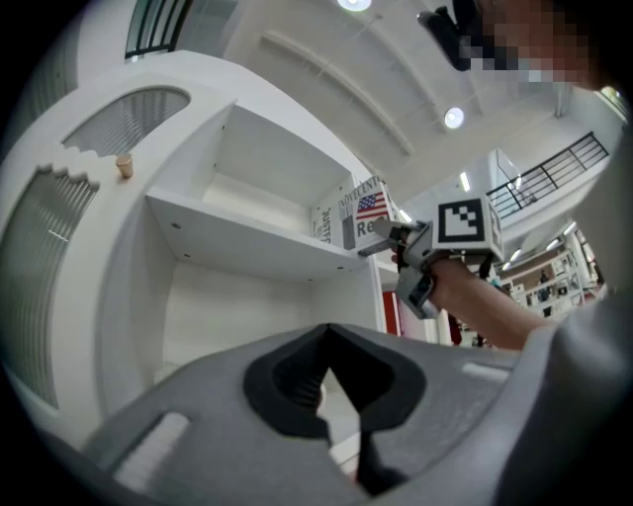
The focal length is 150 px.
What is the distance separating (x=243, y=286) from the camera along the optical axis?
359 mm

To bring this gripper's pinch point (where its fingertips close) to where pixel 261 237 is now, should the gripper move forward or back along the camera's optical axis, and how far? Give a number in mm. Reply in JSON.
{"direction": "forward", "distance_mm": 100}

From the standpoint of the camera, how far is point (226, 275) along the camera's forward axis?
1.121 ft

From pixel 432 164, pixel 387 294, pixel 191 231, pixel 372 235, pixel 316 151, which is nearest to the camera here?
pixel 191 231

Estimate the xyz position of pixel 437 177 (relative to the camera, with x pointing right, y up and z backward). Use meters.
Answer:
(3.696, 2.338, -3.719)

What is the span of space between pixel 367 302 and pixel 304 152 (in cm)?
43.3

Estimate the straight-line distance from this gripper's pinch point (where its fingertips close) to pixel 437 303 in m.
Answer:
0.164

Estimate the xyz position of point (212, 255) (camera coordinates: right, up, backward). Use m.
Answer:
(-0.213, -0.009, -0.256)

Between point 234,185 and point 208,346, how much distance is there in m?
0.475

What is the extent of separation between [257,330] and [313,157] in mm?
508

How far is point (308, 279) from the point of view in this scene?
41.5 centimetres

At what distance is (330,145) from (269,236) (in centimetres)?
121.7

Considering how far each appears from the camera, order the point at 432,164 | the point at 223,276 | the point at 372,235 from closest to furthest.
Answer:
the point at 372,235
the point at 223,276
the point at 432,164

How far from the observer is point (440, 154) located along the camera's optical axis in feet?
10.834

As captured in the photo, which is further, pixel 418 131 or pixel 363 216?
pixel 418 131

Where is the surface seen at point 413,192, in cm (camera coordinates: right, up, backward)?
(308.4, 195.5, -428.7)

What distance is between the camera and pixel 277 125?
0.307 meters

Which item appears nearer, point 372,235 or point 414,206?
point 372,235

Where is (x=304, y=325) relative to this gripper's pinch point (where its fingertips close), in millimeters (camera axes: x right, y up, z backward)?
(-58, -171, -308)

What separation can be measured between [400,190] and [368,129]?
7.173 ft

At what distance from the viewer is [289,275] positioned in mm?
374

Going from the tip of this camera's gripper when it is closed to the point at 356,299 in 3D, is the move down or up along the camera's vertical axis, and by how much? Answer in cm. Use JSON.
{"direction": "down", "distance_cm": 5.7}

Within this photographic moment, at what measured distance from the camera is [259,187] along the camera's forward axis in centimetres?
48.8

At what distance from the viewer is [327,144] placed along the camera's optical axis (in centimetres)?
103.7

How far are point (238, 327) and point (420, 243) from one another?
0.408 m

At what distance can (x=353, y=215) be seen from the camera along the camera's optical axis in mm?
341
